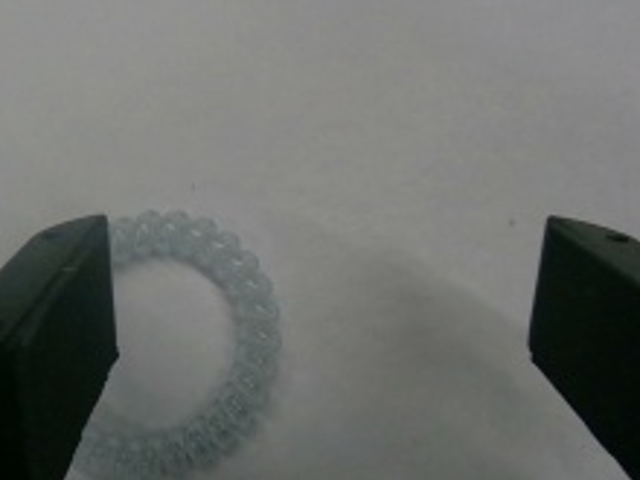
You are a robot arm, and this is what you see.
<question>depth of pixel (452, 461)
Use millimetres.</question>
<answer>129</answer>
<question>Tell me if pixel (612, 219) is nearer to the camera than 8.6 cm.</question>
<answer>no</answer>
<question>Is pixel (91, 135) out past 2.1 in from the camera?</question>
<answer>yes</answer>
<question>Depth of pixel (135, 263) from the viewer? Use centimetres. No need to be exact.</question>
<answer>13</answer>
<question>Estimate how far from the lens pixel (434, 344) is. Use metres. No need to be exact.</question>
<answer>0.13</answer>
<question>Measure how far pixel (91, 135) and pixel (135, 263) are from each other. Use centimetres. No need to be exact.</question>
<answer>3</answer>
